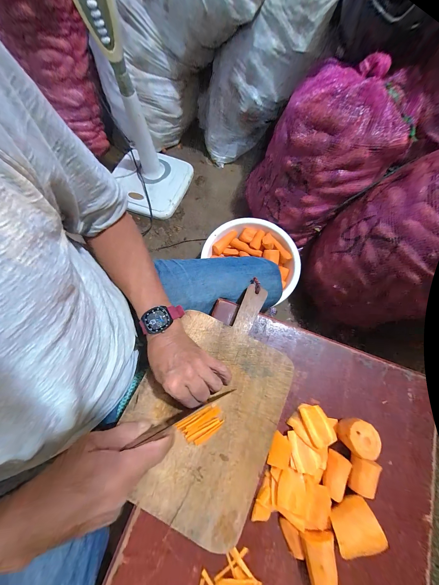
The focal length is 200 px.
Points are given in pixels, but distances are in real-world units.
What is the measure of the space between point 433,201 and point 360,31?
1.612ft

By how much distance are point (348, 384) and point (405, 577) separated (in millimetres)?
255

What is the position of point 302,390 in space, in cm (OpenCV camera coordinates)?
(15.4, 18.2, 37.0)

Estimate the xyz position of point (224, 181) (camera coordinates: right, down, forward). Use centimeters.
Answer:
(2.8, -56.6, 101.9)

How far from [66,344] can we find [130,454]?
14.1 centimetres

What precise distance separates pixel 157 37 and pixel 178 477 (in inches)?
48.78

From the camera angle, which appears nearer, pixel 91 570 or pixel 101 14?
pixel 91 570

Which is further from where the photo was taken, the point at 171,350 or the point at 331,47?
the point at 331,47

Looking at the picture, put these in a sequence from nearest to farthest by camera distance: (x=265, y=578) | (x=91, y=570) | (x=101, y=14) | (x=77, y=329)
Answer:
1. (x=77, y=329)
2. (x=265, y=578)
3. (x=91, y=570)
4. (x=101, y=14)

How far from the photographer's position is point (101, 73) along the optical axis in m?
0.783

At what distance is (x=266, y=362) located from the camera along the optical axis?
1.170ft

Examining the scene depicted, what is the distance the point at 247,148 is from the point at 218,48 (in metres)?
0.359

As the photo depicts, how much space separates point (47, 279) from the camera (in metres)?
0.169

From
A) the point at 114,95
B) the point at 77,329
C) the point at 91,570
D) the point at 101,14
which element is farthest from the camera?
the point at 114,95

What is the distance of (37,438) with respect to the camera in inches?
7.92

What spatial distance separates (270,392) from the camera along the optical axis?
0.344 meters

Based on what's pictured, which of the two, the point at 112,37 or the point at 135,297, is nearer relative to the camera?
the point at 135,297

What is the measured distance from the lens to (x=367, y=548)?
0.268m

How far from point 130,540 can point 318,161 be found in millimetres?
912

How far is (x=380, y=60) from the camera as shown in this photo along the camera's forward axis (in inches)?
19.51

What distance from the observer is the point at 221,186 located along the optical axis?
1.022 metres

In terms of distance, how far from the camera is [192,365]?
0.287 metres

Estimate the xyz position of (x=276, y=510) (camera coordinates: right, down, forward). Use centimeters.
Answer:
(8.8, 33.6, 30.9)
